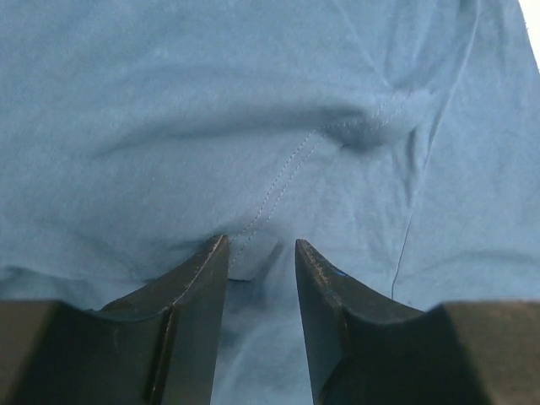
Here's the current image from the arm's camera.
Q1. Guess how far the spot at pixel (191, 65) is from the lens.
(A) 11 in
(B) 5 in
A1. B

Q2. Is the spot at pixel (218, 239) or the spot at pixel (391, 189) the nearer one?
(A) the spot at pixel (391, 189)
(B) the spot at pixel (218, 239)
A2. B

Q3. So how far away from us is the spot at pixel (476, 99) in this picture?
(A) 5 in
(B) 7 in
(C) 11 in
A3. B

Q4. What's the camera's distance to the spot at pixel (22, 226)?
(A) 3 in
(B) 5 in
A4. B

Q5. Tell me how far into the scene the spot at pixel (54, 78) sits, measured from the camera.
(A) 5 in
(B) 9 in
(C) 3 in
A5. A

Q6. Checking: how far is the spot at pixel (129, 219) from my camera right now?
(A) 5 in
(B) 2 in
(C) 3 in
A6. A

